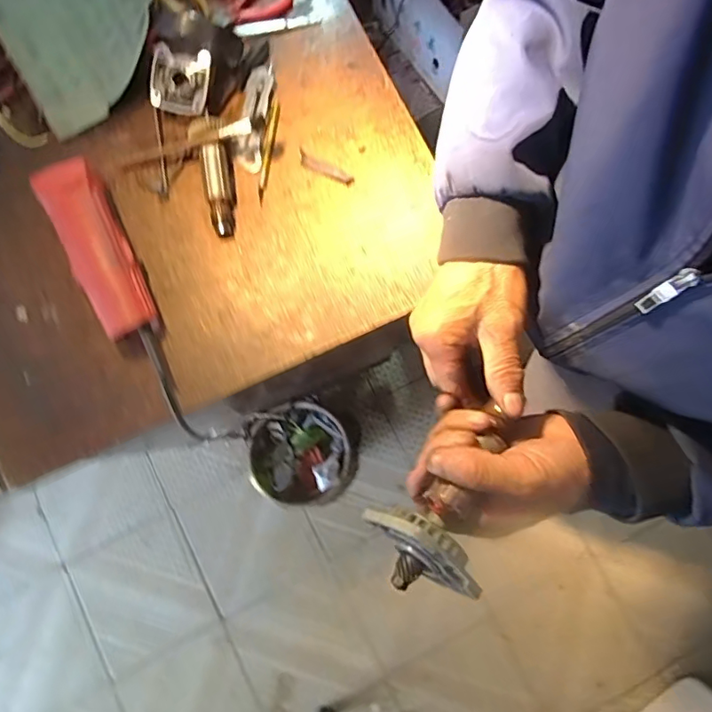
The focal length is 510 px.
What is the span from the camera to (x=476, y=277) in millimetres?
343

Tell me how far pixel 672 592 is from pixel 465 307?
124.3 cm

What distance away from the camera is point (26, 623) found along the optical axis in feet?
4.09

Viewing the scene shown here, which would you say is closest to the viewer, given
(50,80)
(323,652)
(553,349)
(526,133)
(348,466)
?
(526,133)

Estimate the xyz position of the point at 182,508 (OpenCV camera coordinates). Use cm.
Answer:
(-41.4, 35.8, 123.2)

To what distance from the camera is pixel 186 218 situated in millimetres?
595

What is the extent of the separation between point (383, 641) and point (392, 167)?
1086mm

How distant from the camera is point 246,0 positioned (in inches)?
24.63

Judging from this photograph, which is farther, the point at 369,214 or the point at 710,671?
the point at 710,671

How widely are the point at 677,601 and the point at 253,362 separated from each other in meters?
1.21

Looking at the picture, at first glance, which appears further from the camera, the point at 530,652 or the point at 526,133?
the point at 530,652

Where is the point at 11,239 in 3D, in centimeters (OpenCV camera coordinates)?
(-40.9, -14.0, 58.7)

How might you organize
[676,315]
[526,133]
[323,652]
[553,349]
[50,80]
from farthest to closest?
1. [323,652]
2. [50,80]
3. [553,349]
4. [526,133]
5. [676,315]

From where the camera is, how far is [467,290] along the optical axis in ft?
1.13

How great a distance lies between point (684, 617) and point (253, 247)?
1.27 metres

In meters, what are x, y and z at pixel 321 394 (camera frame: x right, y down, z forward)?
(-0.086, 0.093, 1.286)

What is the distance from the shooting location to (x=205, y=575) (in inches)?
47.99

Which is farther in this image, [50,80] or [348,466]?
[348,466]

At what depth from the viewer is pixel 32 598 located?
1252 millimetres

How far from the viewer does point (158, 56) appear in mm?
558

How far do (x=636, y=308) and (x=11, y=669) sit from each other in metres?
1.55

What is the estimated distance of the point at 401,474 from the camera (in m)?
1.28

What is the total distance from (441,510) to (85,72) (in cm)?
65.5
